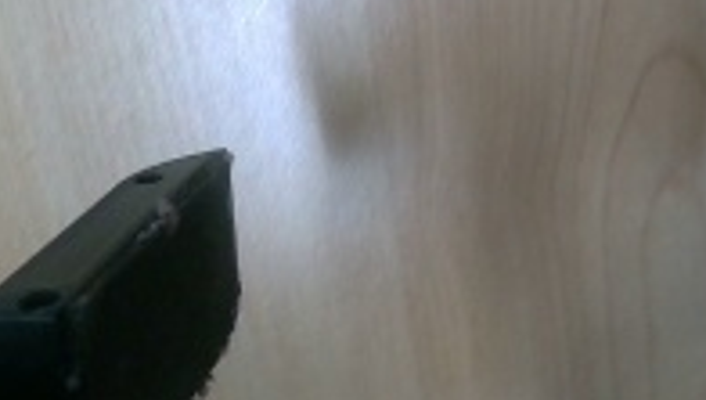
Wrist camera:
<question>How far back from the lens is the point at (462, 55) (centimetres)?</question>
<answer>About 12 centimetres.</answer>
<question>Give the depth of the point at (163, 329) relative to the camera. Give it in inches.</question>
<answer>About 3 inches.</answer>
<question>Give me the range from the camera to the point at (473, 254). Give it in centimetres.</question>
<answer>About 13 centimetres.</answer>
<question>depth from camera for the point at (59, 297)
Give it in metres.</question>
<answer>About 0.07 metres.</answer>
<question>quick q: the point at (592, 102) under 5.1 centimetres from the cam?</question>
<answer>No.</answer>
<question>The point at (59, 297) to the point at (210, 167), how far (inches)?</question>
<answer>About 1 inch.</answer>
